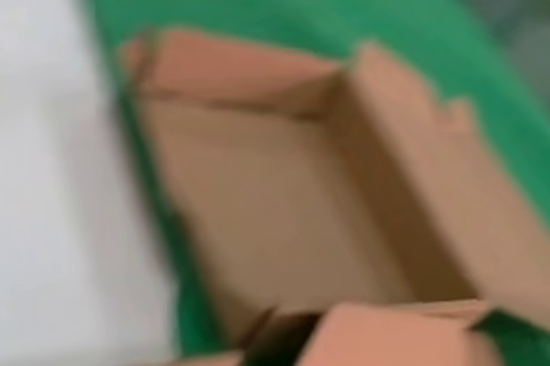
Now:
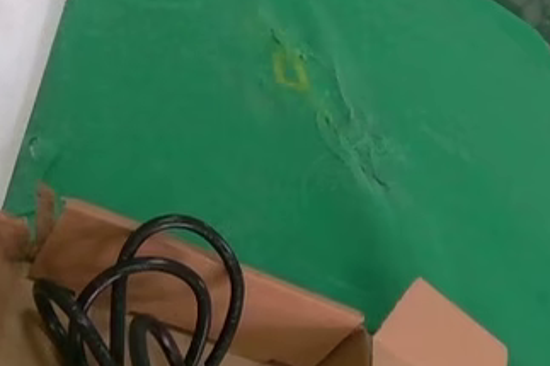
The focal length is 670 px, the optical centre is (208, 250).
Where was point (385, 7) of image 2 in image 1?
out of view
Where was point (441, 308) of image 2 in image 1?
[383, 57]
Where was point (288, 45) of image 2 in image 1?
out of view
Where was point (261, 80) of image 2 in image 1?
out of view
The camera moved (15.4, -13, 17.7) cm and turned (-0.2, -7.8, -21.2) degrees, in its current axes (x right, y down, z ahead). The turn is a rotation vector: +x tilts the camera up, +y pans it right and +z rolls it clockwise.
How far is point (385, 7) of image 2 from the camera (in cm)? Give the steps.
Same point in image 1: out of view, so can't triangulate
Depth by eye ~ 63.7 cm
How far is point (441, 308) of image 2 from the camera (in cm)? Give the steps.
Same point in image 1: (383, 57)
Lens distortion: small
Without the rotation = (383, 57) rotated by (0.2, 7.8, 21.2) degrees = (546, 142)
Parallax in y = 142 - 308 = -166 px
Pixels from centre = 142 - 250 = -108 px
Depth = (focal length * move down - pixels from centre * move ahead) / parallax = (670 * (-13) - (-108) * 17.7) / (-166) = (-8710 - (-1911.6)) / (-166) = -6798.4 / (-166) = 41.0 cm
